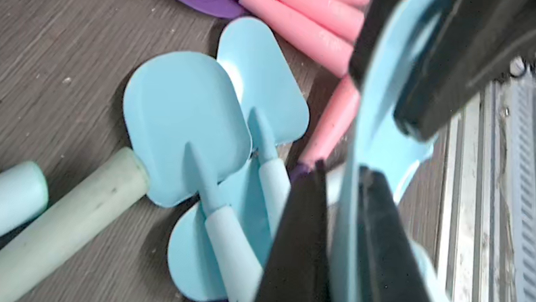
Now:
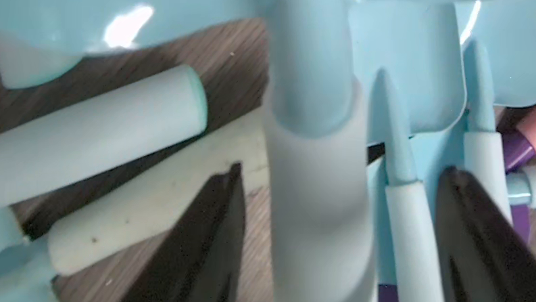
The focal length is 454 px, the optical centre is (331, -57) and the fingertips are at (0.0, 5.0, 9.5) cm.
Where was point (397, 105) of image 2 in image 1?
[204, 166]
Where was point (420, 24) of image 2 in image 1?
[214, 105]
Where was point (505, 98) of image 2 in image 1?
[282, 137]
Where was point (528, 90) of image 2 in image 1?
[295, 126]
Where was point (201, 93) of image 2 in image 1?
[44, 181]
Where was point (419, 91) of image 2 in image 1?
[221, 150]
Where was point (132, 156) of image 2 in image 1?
out of view
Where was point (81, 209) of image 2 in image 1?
out of view
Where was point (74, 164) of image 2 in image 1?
out of view
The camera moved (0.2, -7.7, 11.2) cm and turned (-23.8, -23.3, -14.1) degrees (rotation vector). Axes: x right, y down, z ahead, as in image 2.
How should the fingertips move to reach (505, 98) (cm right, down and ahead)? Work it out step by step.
Same point in image 1: (282, 137)
Lens distortion: small
Without the rotation = (282, 137) rotated by (23.8, 23.3, 14.1) degrees = (447, -55)
Shift in y = -55 - 98 = -153 px
Pixels from centre = -55 - (-57) = 2 px
Depth = (focal length · move down - pixels from centre · move ahead) / shift = (454 · (-7.7) - 2 · 11.2) / (-153) = (-3495.8 - 22.4) / (-153) = -3518.2 / (-153) = 23.0 cm
Right of the camera ≈ 8.8 cm
Down from the camera ≈ 7.3 cm
From the fingertips = (right, down, depth) - fingertips = (8.8, 7.3, 23.0) - (0.0, 5.0, 9.5) = (8.8, 2.3, 13.5) cm
Between the fingers? no
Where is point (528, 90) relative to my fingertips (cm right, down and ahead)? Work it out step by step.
Same point in image 1: (295, 126)
Lens distortion: small
Without the rotation = (295, 126) rotated by (23.8, 23.3, 14.1) degrees = (462, -60)
Shift in y = -60 - 90 = -150 px
Pixels from centre = -60 - (-57) = -3 px
Depth = (focal length · move down - pixels from centre · move ahead) / shift = (454 · (-7.7) - (-3) · 11.2) / (-150) = (-3495.8 - (-33.6)) / (-150) = -3462.2 / (-150) = 23.1 cm
Right of the camera ≈ 10.0 cm
Down from the camera ≈ 7.0 cm
From the fingertips = (right, down, depth) - fingertips = (10.0, 7.0, 23.1) - (0.0, 5.0, 9.5) = (10.0, 2.0, 13.6) cm
Between the fingers? no
